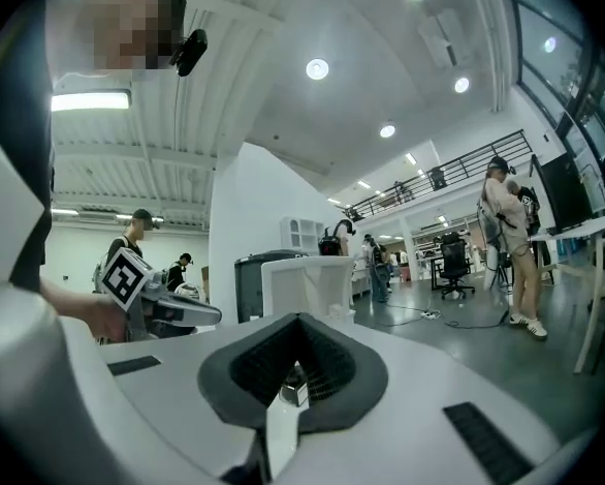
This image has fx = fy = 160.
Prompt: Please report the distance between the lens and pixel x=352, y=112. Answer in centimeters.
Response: about 348 cm

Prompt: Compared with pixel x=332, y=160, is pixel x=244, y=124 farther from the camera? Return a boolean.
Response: false

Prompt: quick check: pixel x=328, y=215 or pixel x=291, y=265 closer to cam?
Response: pixel x=291, y=265

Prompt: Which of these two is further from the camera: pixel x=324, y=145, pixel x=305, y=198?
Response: pixel x=324, y=145

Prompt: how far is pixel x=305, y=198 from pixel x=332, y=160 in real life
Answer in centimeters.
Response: about 294 cm

